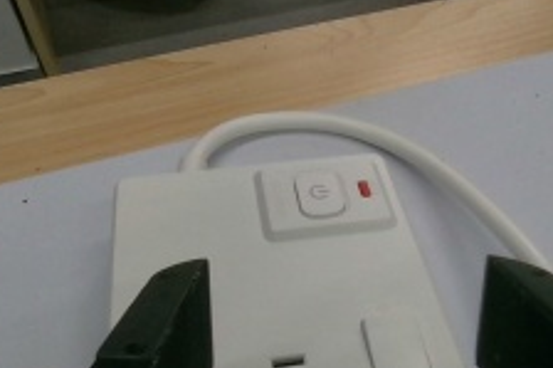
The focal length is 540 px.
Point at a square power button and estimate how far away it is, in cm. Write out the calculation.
Location: (322, 198)
Edges: (260, 205), (385, 190)
Span in pixels = sqrt((385 - 260)**2 + (205 - 190)**2) = 126 px
Real span ~ 3.8 cm
Distance = focal length * real span / span in pixels = 540 * 3.8 / 126 = 16.3 cm
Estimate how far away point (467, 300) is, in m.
0.171
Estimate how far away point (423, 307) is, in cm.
13.9
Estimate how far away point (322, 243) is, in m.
0.152
